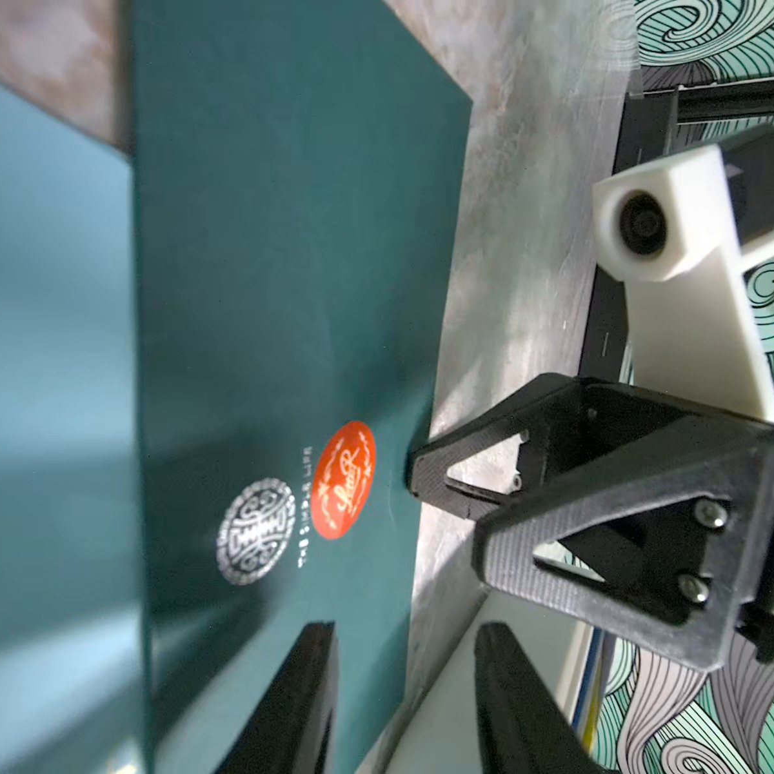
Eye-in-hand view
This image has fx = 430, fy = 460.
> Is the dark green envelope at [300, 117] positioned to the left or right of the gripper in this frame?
left
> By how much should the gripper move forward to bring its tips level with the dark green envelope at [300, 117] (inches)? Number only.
1.2
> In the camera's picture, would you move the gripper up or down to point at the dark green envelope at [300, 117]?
up
